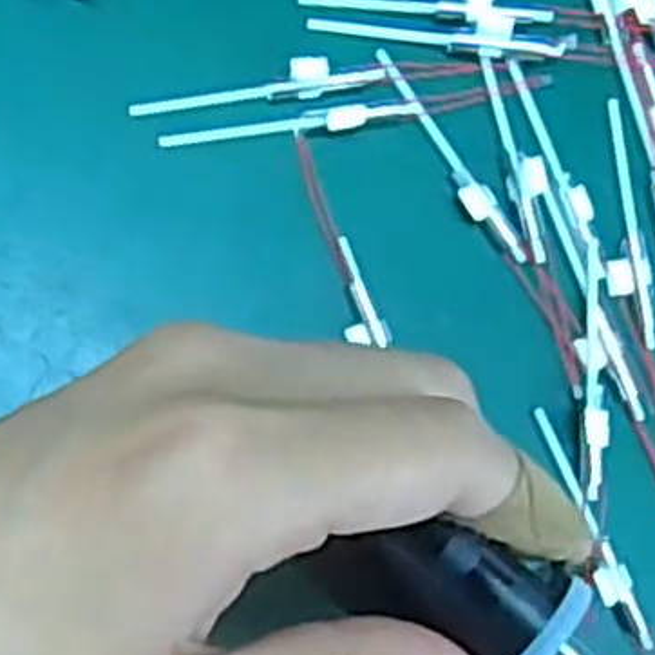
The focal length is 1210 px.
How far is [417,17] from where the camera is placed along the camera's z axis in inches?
11.62

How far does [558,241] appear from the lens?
28.9cm

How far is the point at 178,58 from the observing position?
285 mm

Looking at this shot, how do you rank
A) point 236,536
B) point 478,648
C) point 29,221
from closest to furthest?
point 236,536
point 478,648
point 29,221

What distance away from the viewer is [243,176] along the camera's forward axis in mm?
282

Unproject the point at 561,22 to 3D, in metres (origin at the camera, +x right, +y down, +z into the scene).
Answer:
(0.056, -0.073, 0.296)

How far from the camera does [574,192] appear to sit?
11.29 inches

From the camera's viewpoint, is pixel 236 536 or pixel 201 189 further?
pixel 201 189

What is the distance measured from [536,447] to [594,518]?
0.021 m

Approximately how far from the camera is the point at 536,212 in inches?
11.35

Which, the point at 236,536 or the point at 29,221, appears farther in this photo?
the point at 29,221

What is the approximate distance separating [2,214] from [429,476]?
0.466 feet

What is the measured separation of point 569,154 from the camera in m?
0.294

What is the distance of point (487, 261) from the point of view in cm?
28.7

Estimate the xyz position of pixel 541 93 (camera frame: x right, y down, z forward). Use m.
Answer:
(0.051, -0.056, 0.295)

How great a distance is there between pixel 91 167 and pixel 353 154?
2.39 inches

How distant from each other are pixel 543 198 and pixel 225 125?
7.6cm

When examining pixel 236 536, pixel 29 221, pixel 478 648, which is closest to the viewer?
pixel 236 536

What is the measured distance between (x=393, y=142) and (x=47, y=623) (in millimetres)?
160

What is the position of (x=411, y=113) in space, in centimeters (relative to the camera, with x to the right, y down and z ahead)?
(2.0, -5.0, 29.0)

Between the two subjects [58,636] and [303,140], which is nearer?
[58,636]

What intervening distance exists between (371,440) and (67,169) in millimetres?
136

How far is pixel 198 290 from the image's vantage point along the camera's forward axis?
0.279 metres
